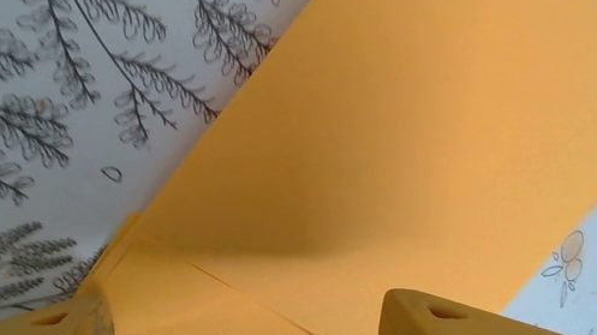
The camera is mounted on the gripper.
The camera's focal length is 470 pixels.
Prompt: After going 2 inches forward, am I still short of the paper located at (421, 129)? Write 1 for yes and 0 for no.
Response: 0

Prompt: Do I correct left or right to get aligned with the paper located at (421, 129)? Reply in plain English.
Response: Relative to my fingers, the paper located at (421, 129) is on my right.

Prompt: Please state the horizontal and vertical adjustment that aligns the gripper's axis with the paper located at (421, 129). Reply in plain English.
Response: In the gripper's frame, pointing the fingers straight at the paper located at (421, 129) calls for a shift of 1.6 inches to the right and 1.1 inches up.

